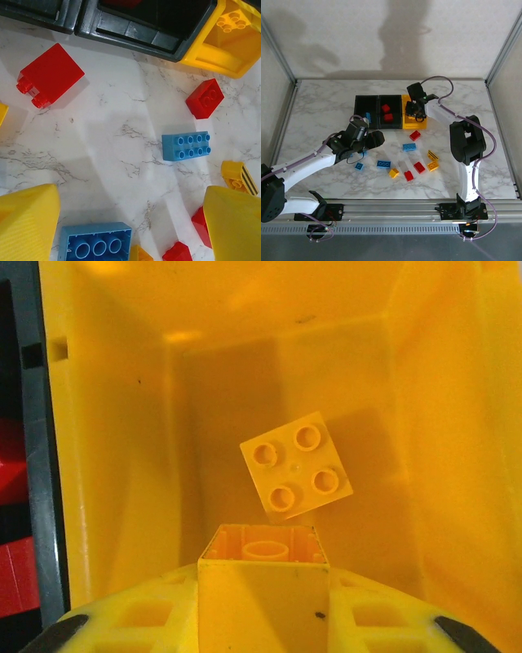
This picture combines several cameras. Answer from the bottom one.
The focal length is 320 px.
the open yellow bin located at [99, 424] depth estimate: 3.8 in
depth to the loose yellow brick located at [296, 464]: 4.4 in
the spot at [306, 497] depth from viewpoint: 4.4 in
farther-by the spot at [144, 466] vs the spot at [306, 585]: 1.9 in
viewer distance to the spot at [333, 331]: 5.9 in
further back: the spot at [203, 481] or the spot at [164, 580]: the spot at [203, 481]
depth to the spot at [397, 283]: 4.8 in
